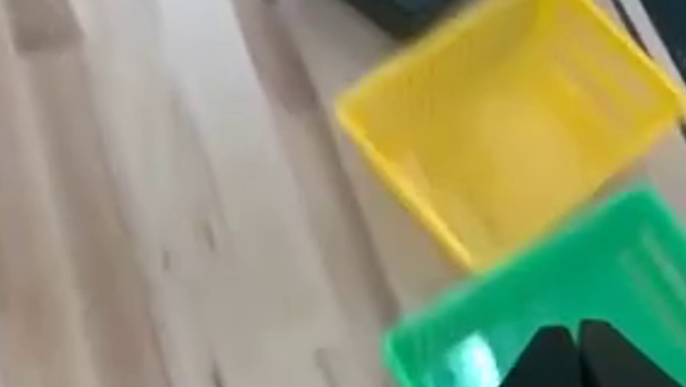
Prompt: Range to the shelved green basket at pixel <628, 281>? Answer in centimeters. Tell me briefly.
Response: Roughly 38.6 cm from the viewpoint.

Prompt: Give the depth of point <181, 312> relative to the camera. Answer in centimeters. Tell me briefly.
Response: That's 45.7 cm.

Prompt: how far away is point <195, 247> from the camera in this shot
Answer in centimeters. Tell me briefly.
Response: 47.2 cm or so.

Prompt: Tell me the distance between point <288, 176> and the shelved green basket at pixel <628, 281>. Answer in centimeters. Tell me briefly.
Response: Best guess: 21.2 cm.

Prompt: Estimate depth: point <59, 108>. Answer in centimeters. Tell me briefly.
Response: 51.0 cm.

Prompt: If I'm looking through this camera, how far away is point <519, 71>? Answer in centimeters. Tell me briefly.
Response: Estimated at 46.2 cm.

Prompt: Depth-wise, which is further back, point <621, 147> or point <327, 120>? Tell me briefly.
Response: Point <327, 120>, I'd say.

